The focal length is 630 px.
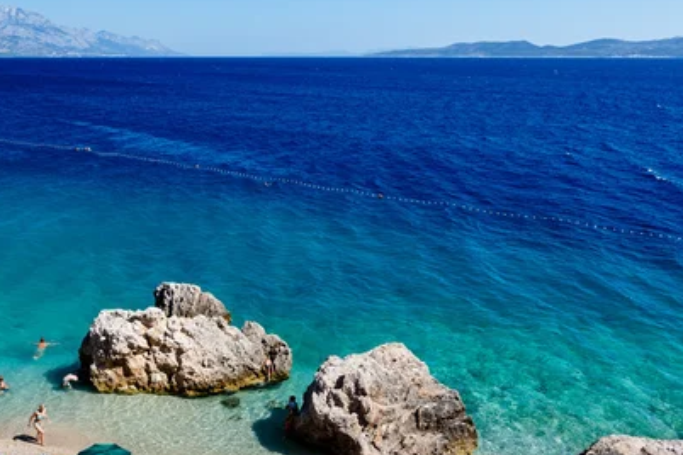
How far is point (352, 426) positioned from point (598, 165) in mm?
54519

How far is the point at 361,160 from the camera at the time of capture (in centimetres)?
6944

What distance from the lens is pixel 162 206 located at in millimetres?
51896

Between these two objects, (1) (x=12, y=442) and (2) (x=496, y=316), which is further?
(2) (x=496, y=316)

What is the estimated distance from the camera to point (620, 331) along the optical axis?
104 ft

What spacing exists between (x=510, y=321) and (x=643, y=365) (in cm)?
683

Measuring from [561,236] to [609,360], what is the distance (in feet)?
57.3

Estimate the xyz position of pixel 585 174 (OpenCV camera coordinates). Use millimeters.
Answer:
(24799, -5417, 63368)

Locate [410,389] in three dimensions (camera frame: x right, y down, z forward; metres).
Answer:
(2.66, 6.27, 23.88)

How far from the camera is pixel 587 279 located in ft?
124

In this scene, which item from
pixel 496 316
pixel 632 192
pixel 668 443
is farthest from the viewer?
pixel 632 192

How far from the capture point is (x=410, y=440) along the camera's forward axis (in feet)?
73.6

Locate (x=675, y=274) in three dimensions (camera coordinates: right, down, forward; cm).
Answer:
(2085, 292, 3840)

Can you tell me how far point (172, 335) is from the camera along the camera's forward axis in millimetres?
26381

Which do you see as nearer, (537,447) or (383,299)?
(537,447)

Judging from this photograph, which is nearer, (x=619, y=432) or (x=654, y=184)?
(x=619, y=432)

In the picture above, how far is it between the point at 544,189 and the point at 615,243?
14567 millimetres

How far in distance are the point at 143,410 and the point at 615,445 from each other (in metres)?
18.0

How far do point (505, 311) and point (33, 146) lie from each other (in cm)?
6225

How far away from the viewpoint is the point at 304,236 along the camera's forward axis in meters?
45.2

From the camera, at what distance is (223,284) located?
36706 millimetres

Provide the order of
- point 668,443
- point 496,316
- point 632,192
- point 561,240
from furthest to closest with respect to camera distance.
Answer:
point 632,192, point 561,240, point 496,316, point 668,443

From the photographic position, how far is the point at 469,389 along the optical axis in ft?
88.6
